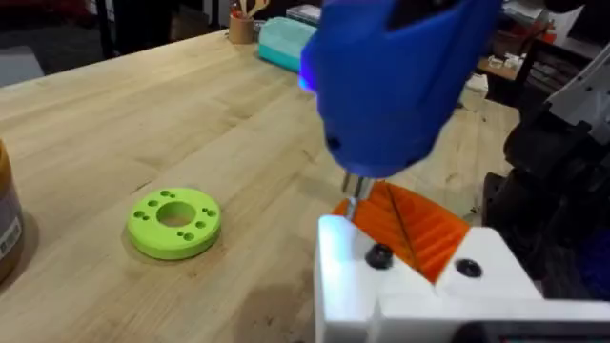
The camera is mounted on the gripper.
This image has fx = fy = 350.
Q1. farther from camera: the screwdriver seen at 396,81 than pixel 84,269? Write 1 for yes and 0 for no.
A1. 0

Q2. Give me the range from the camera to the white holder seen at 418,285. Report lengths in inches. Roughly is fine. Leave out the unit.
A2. 3

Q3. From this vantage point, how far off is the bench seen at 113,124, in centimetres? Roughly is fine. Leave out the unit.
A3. 48

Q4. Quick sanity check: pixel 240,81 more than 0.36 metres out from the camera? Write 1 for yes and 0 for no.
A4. 1

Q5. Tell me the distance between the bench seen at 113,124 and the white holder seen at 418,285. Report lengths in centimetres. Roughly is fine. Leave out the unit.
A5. 49

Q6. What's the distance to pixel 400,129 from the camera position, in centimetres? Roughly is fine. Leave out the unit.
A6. 10

